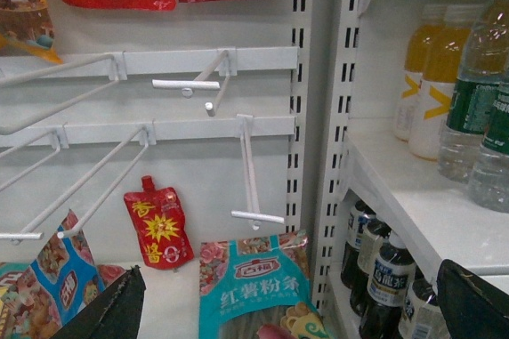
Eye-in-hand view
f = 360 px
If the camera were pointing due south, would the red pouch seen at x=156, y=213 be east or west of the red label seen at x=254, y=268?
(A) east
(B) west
(A)
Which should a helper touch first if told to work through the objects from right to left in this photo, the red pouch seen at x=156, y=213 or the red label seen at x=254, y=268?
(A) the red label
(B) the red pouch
(A)
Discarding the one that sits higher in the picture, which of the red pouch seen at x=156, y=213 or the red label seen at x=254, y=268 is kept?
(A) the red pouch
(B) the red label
(B)
